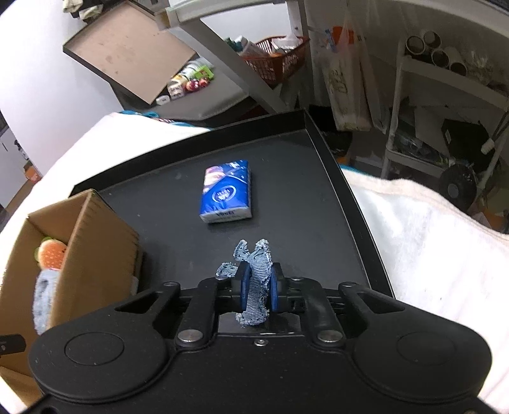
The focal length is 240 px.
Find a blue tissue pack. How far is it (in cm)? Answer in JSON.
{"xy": [226, 184], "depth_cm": 24.4}
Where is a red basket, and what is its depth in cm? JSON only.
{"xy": [276, 69], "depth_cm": 47.0}
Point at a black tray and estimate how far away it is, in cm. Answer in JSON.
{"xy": [306, 211], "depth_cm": 23.1}
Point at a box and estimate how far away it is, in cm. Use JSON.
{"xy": [98, 273], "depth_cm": 15.4}
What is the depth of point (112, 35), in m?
0.520
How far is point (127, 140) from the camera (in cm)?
43.7
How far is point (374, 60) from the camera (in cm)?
41.8
